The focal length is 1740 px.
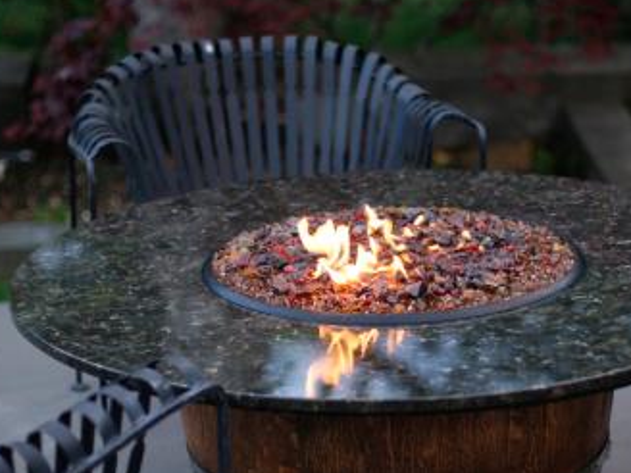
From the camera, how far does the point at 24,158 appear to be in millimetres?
7752

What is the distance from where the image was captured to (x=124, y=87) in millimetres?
5167

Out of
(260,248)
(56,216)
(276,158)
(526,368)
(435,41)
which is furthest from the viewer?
(435,41)

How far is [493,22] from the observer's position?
805cm

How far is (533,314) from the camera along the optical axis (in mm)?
3273

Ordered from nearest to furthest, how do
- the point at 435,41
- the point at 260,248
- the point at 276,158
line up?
1. the point at 260,248
2. the point at 276,158
3. the point at 435,41

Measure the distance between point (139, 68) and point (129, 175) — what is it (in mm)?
601

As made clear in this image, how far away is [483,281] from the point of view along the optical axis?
340 centimetres

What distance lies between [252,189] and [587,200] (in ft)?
2.78

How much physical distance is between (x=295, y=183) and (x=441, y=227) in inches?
27.8

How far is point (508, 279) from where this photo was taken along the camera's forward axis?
344 cm

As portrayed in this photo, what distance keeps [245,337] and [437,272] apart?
0.48 m

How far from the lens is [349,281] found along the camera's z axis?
341 centimetres

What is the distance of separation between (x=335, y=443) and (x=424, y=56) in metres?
4.81

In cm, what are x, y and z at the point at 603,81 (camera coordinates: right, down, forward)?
(130, -70, 783)

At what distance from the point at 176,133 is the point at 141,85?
7.2 inches

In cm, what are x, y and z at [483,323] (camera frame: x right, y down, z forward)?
(31, 16, 323)

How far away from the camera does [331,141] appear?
5.50m

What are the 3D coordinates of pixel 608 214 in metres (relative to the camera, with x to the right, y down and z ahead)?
(0.67, -0.05, 3.96)

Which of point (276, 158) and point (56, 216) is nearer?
point (276, 158)

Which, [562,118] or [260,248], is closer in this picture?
[260,248]

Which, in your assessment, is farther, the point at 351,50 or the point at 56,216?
the point at 56,216

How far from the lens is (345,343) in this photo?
10.3 ft
